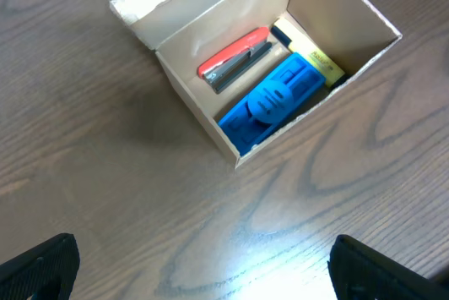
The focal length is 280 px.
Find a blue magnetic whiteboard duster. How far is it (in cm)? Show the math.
Pixel: (254, 118)
Edge pixels: (256, 87), (285, 119)
Apparent size = √((285 - 256)² + (119 - 87)²) = 43 px
True size ≈ 5.1 cm
Distance = focal length · true size / apparent size = 280 · 5.1 / 43 = 33.2 cm
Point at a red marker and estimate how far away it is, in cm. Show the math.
Pixel: (258, 35)
Edge pixels: (197, 72), (268, 29)
Apparent size = √((268 - 197)² + (72 - 29)²) = 83 px
True size ≈ 10.6 cm
Distance = focal length · true size / apparent size = 280 · 10.6 / 83 = 35.8 cm
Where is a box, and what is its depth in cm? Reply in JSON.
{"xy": [185, 29], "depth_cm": 27.0}
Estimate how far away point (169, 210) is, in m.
0.339
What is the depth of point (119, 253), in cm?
33.6
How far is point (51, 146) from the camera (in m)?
0.368
